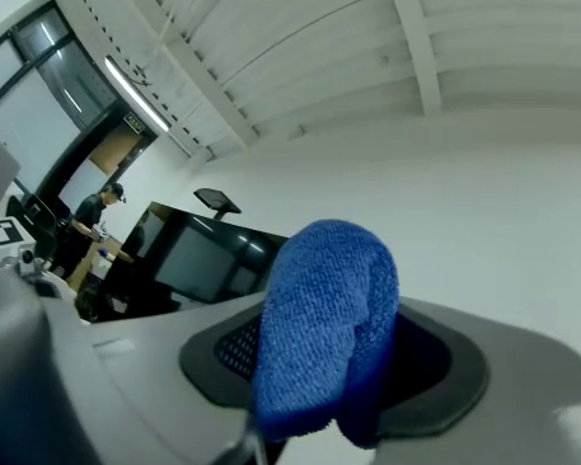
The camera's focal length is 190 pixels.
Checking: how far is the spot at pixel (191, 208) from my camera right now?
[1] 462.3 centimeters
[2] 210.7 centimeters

2

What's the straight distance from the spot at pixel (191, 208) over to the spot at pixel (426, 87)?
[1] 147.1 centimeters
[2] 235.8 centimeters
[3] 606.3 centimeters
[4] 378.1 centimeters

2

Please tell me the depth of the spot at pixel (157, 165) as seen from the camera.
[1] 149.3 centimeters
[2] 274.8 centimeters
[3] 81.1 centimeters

2

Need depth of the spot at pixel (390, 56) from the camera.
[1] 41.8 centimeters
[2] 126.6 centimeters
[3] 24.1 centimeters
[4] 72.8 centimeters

4

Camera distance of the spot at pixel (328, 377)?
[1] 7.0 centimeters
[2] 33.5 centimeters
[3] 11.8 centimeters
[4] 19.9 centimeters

1

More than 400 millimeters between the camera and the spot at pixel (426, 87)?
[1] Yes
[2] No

1

